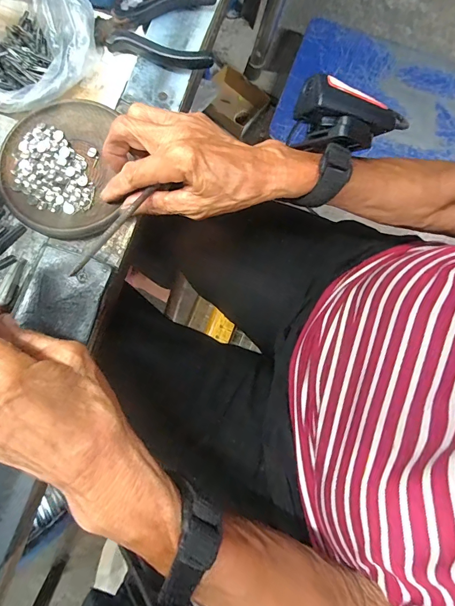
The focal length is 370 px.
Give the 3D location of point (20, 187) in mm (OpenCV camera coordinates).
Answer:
(-163, -91, 258)

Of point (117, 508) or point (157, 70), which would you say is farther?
point (157, 70)

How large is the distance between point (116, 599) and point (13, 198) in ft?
0.828

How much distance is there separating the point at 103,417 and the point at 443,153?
3.414 ft

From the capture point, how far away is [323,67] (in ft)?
3.046

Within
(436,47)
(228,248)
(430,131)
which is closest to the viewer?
(228,248)

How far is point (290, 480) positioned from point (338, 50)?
40.94 inches

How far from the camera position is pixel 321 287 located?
411mm

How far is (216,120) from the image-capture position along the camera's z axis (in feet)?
3.096

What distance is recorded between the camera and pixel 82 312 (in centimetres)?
26.0

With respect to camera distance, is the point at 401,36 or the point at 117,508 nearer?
the point at 117,508

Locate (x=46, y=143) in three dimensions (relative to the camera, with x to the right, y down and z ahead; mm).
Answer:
(-147, -129, 262)

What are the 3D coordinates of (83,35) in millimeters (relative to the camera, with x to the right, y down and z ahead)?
(-119, -224, 259)

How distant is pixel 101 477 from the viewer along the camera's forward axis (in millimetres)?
189

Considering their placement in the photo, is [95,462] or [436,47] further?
[436,47]

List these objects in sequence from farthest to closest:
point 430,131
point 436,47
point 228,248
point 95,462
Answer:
point 436,47, point 430,131, point 228,248, point 95,462

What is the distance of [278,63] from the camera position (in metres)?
1.038

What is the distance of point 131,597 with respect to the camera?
200 millimetres

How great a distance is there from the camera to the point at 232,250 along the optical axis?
16.67 inches

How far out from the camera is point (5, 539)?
24.7 centimetres

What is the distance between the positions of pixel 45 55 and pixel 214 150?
18.0 cm

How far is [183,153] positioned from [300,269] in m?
0.227

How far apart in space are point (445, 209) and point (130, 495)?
31.0 centimetres
